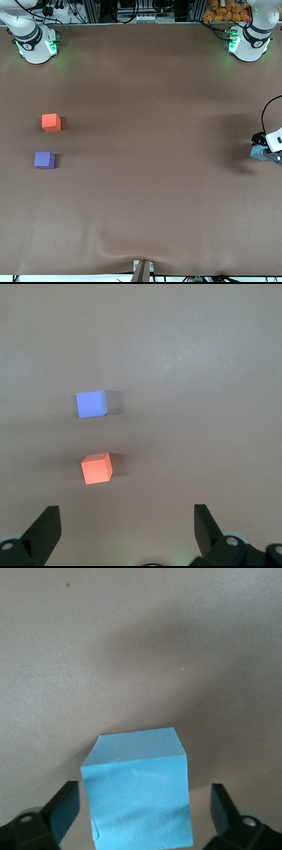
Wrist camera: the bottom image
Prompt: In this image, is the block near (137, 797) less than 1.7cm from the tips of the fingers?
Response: no

